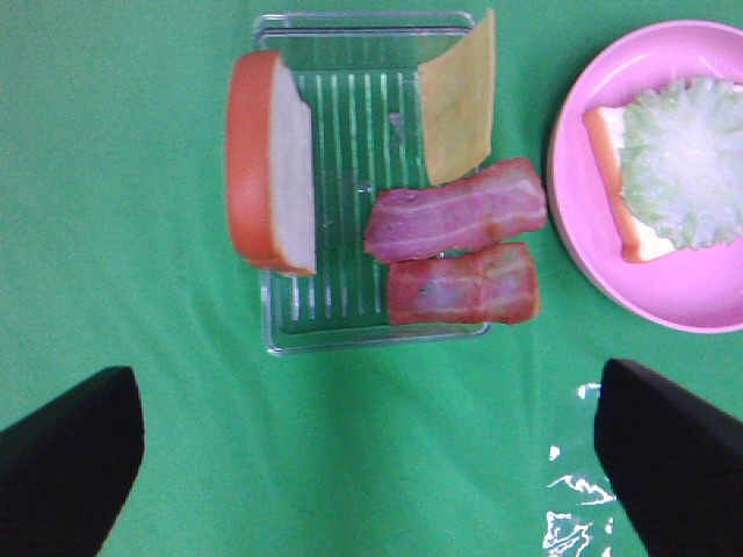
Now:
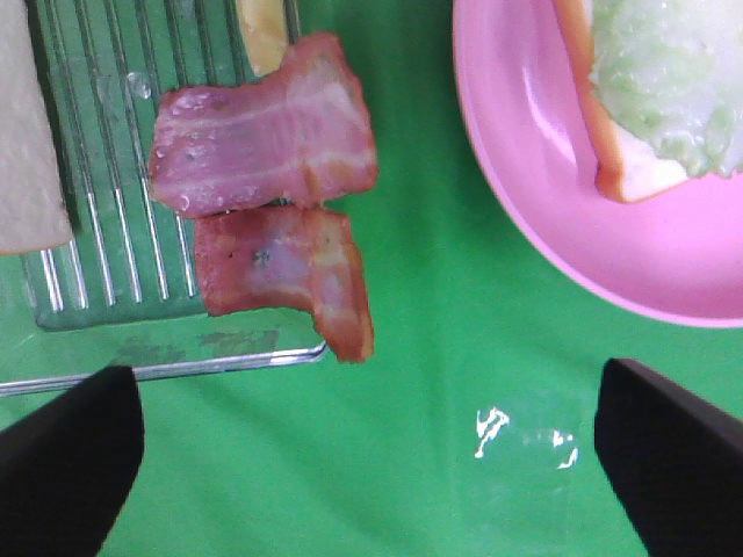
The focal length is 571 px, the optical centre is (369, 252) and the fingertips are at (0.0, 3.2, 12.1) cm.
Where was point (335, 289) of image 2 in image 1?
[511, 284]
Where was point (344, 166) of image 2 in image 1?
[524, 218]
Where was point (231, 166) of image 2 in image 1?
[413, 234]
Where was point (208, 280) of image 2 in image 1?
[393, 302]
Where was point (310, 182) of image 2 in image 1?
[492, 231]
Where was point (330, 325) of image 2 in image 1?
[498, 309]
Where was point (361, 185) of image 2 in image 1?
[535, 226]
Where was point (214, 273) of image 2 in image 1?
[397, 297]
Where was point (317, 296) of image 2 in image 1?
[486, 297]
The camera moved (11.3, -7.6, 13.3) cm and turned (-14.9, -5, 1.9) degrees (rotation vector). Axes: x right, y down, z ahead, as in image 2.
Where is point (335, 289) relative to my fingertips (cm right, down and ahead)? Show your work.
In image 1: (511, 284)
Lens distortion: small
Corrected for the turn = (511, 284) rotated by (14.9, 5, -1.9) degrees = (568, 127)
Parallax in x = 568 - 335 = 233 px
Pixels from centre = 568 - 369 = 199 px
Depth = (focal length · move right - pixels from centre · move ahead) / parallax = (571 · 11.3 - 199 · 13.3) / 233 = (6452.3 - 2646.7) / 233 = 3805.6 / 233 = 16.3 cm
Right of the camera = (x - centre x) · depth / focal length = (335 - 369) · 16.3 / 571 = -1.0 cm
Down from the camera = (y - centre y) · depth / focal length = (289 - 252) · 16.3 / 571 = 1.1 cm
From the fingertips = (right, down, depth) - fingertips = (-1.0, 1.1, 16.3) - (0.0, 3.2, 12.1) = (-1.0, -2.1, 4.2) cm
Between the fingers? no
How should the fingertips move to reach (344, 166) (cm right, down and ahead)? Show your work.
In image 1: (524, 218)
Lens distortion: small
Corrected for the turn = (524, 218) rotated by (14.9, 5, -1.9) degrees = (585, 53)
Parallax in x = 585 - 344 = 241 px
Pixels from centre = 585 - 369 = 216 px
Depth = (focal length · move right - pixels from centre · move ahead) / parallax = (571 · 11.3 - 216 · 13.3) / 241 = (6452.3 - 2872.8) / 241 = 3579.5 / 241 = 14.9 cm
Right of the camera = (x - centre x) · depth / focal length = (344 - 369) · 14.9 / 571 = -0.7 cm
Down from the camera = (y - centre y) · depth / focal length = (166 - 252) · 14.9 / 571 = -2.2 cm
From the fingertips = (right, down, depth) - fingertips = (-0.7, -2.2, 14.9) - (0.0, 3.2, 12.1) = (-0.7, -5.4, 2.8) cm
Between the fingers? no
